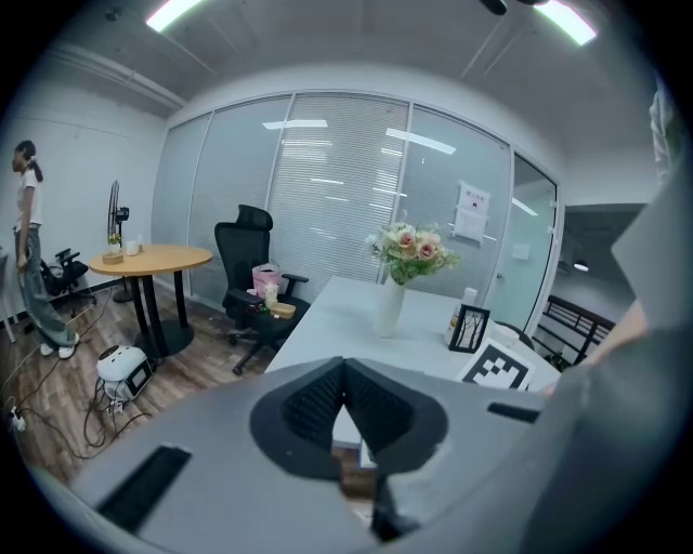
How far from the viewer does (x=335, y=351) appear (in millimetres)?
383

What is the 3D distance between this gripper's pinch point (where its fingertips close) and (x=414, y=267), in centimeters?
31.4

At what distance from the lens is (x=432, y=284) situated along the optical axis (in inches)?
52.38

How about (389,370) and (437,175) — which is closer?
(389,370)

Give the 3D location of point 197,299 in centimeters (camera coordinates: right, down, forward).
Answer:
(-178.8, 27.4, 156.5)

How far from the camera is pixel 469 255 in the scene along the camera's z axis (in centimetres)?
125.5

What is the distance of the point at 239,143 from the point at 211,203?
26.72 inches

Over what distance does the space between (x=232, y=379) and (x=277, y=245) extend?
1.114 meters

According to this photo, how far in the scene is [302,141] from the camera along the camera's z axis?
1156 millimetres

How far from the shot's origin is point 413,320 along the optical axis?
0.633m

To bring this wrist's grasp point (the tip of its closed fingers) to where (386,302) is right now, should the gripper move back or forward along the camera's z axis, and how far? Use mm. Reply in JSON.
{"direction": "forward", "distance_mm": 347}

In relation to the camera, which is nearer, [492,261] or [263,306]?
[263,306]

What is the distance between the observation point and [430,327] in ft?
1.942

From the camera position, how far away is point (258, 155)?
1.202 m

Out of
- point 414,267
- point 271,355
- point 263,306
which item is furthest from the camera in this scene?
point 271,355

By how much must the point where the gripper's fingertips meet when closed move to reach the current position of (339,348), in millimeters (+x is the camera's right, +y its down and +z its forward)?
(-24, 132, 285)

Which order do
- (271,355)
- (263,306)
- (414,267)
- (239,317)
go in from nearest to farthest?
1. (414,267)
2. (239,317)
3. (263,306)
4. (271,355)

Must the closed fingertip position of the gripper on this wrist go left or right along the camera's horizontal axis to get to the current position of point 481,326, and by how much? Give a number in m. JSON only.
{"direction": "right", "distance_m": 0.437}

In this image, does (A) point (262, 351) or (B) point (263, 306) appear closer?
(B) point (263, 306)

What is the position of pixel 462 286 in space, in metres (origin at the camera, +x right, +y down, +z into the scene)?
(1.077, 0.089, 1.316)

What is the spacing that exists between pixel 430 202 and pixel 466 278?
0.755 m

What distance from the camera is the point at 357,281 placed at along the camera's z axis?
109.6cm

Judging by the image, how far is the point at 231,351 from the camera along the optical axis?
111.8cm

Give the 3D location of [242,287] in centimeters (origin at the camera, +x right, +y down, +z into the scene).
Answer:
(-73.6, 7.7, 104.5)

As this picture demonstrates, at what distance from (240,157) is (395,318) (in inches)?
74.22

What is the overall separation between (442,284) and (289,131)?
76.45 inches

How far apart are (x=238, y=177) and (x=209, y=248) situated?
0.787 meters
